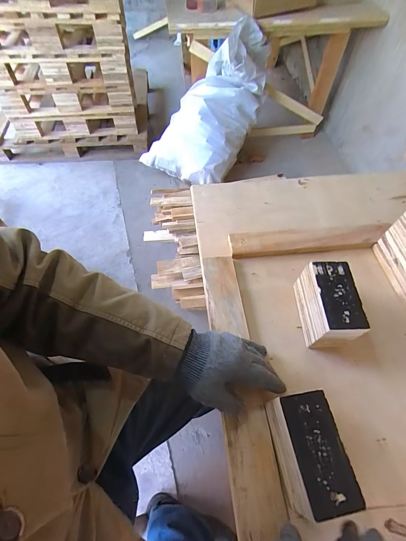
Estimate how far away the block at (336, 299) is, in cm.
44.0
